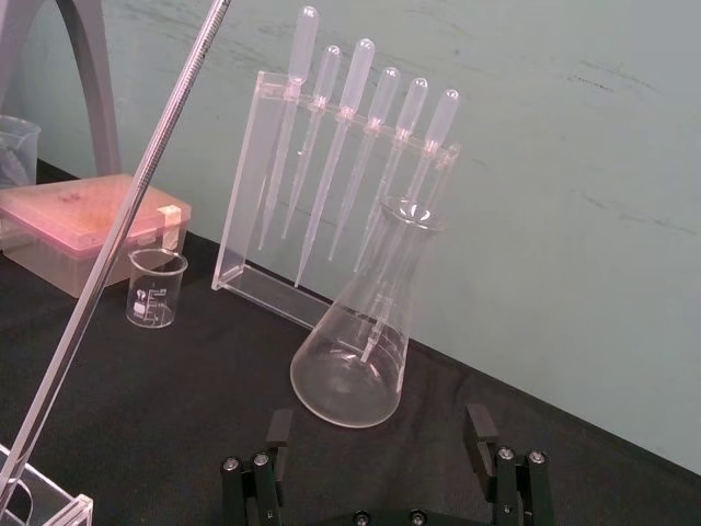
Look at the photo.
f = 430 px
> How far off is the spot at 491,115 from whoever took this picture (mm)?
Close to 577 millimeters.
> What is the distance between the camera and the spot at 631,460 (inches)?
Looks like 14.4 inches.
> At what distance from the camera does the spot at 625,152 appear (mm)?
I'd say 540 millimeters.
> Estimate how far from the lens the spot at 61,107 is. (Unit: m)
About 0.810 meters.
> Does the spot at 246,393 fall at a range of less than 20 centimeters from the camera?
No
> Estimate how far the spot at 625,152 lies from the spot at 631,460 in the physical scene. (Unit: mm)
It comes to 372 millimeters.
